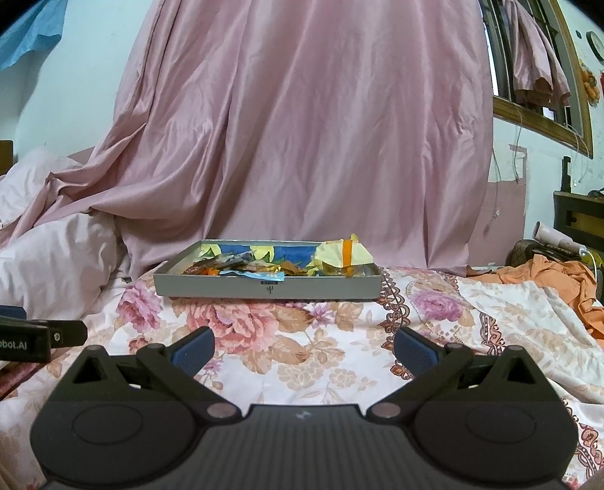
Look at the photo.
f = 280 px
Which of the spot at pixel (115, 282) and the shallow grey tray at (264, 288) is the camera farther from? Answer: The spot at pixel (115, 282)
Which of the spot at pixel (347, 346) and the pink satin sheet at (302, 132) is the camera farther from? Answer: The pink satin sheet at (302, 132)
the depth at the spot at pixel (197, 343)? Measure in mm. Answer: Roughly 107mm
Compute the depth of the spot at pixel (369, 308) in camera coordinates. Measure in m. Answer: Roughly 0.409m
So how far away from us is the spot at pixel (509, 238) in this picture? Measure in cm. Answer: Roughly 81.3cm
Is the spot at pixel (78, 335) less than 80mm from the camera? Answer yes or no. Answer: No
